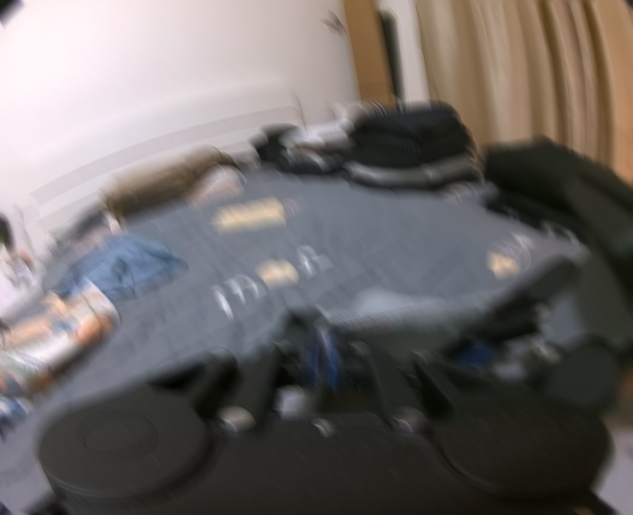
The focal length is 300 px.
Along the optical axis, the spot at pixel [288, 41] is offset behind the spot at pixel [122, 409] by 5 ft.
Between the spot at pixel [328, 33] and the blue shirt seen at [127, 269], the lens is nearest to the blue shirt seen at [127, 269].
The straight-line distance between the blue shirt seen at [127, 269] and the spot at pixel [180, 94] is 4 ft.
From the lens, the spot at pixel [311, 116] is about 6 ft away.
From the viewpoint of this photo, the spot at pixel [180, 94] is 4 ft away.
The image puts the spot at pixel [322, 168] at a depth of 4 ft.
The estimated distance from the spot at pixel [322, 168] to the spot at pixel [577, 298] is 3 ft.
